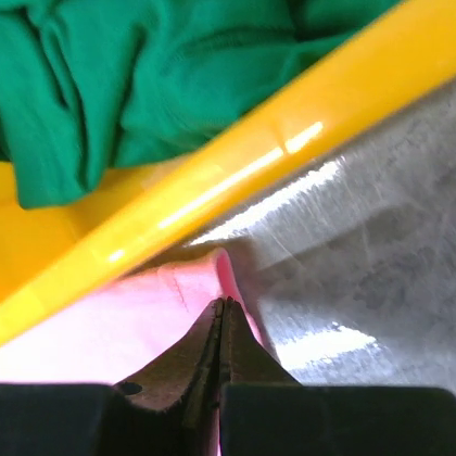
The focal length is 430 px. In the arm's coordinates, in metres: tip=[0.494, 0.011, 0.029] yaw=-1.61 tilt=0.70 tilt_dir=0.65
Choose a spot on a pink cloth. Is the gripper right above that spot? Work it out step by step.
Pink cloth: pixel (99, 341)
Spot straight below the gripper: (244, 295)
Error right in the picture ≈ -0.080 m
Error up in the picture ≈ -0.042 m
Picture right, in the arm's axes = (cos(yaw), sin(yaw)) = (cos(-1.61), sin(-1.61)) = (-0.039, -0.999)
Picture up, in the arm's axes = (-sin(yaw), cos(yaw)) = (0.999, -0.039)
Move = error right · picture right + error up · picture up = -0.080 · (-0.039, -0.999) + (-0.042) · (0.999, -0.039) = (-0.039, 0.082) m
Goal = tip + move = (0.494, 0.011) + (-0.039, 0.082) = (0.455, 0.093) m
Distance to move = √((-0.039)² + 0.082²) = 0.091 m
Lined up (within 0.02 m)? 0.091 ≥ 0.02, so no
